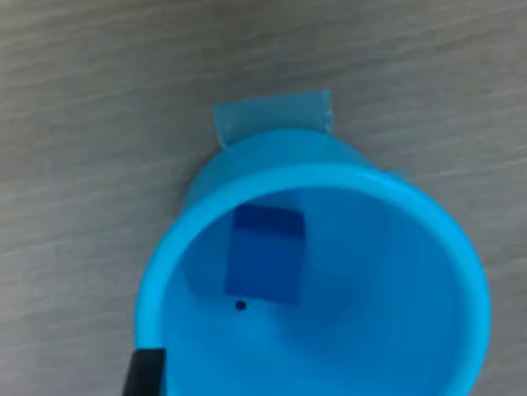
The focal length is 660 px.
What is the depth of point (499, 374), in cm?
27.6
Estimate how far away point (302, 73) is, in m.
0.244
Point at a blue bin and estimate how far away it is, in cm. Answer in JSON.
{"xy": [360, 295], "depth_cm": 25.2}
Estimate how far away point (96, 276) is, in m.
0.265
